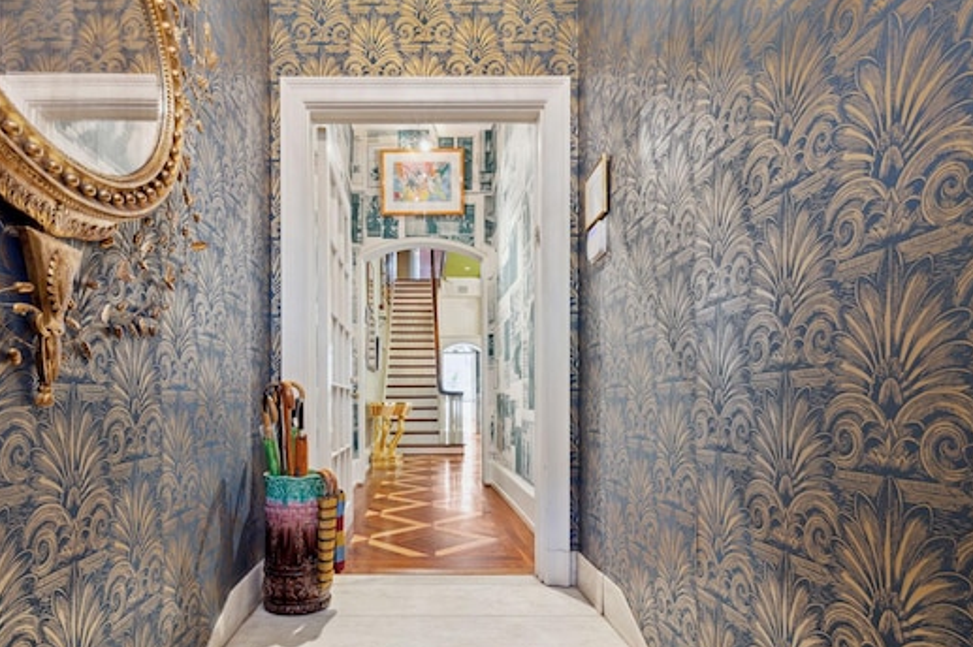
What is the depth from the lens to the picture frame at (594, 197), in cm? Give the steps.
Edges: (606, 154), (587, 230)
Actual size across the view ≈ 28.1 cm
Apparent size = √((606 − 587)² + (230 − 154)²) = 78 px
Focal length ≈ 550 px
Depth = focal length × actual size / apparent size = 550 × 28.1 / 78 = 198.1 cm
